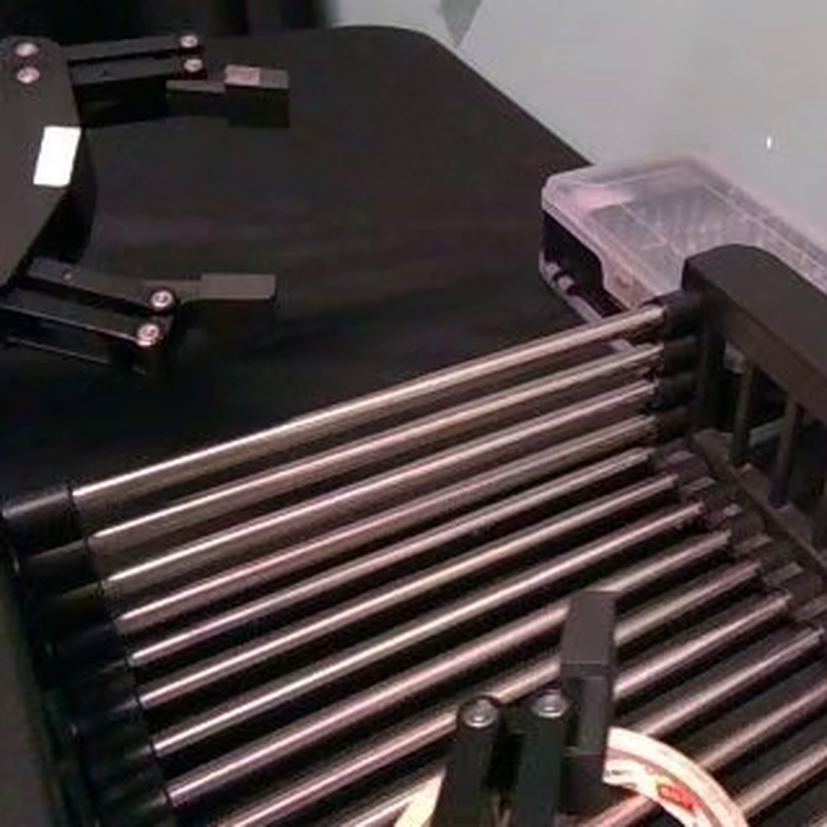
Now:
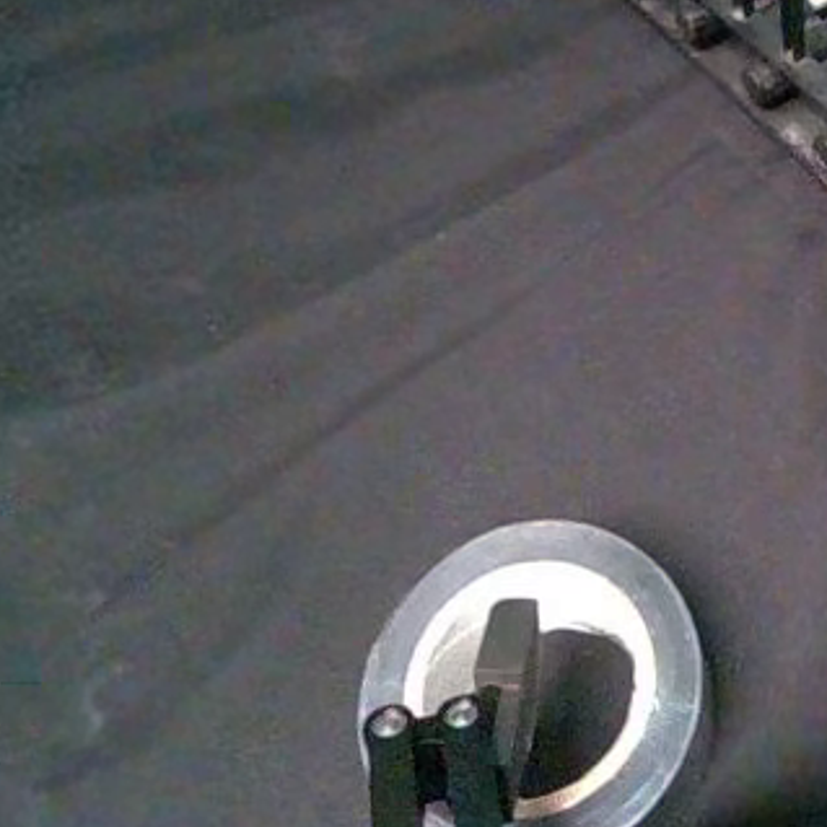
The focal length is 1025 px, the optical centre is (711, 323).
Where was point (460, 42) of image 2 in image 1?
out of view
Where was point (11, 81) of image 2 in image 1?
out of view
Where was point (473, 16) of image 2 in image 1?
out of view
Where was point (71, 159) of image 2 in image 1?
out of view
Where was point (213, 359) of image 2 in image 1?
out of view
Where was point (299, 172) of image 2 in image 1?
out of view
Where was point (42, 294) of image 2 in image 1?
out of view
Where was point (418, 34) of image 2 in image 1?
out of view
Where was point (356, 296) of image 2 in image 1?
out of view
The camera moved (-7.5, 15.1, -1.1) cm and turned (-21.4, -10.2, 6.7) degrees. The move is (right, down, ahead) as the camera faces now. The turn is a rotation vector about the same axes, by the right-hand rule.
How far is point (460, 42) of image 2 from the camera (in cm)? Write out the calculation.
In image 1: out of view, so can't triangulate
Estimated depth ≈ 31.4 cm
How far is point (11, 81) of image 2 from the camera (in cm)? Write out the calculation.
In image 1: out of view, so can't triangulate
Estimated depth ≈ 32.9 cm
